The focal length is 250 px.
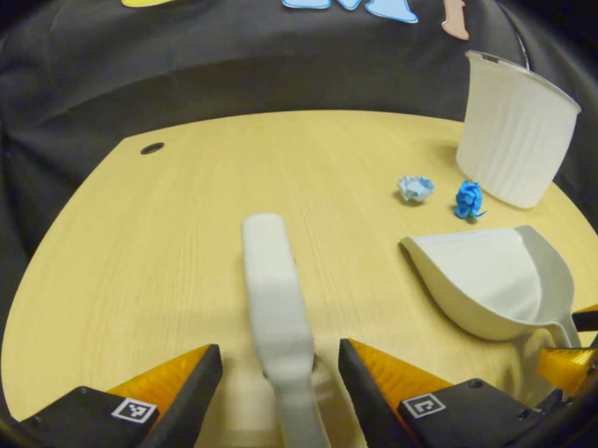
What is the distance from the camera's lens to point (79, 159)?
526 millimetres

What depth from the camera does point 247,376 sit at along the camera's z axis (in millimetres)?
162

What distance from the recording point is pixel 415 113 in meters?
0.666

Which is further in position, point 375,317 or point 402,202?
point 402,202

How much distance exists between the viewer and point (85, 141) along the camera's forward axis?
1.633 ft

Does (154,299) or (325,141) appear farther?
(325,141)

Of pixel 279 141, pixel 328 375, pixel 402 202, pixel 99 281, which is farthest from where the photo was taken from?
pixel 279 141

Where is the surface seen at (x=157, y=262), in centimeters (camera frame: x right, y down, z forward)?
(-16.0, 4.9, 24.7)

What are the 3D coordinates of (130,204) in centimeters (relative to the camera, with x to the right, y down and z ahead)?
(-26.4, -4.0, 32.7)

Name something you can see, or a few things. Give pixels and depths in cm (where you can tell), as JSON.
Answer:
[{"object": "deep blue paper ball", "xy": [469, 200], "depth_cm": 28.1}, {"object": "broom", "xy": [276, 302]}, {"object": "pale blue paper ball", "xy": [416, 188], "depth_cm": 30.1}, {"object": "white garbage bin", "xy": [515, 134]}, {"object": "desktop", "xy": [151, 263], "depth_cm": 24.5}, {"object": "dustpan", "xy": [490, 278]}]

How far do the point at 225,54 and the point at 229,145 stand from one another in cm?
30.2

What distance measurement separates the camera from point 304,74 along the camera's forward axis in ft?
1.769

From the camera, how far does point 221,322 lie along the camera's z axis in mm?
199

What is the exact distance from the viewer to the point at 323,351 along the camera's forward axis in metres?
0.182

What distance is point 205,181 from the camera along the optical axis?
363 mm

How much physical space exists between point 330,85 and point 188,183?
488 millimetres

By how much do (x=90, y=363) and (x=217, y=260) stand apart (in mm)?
197

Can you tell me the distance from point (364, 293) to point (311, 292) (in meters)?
0.050
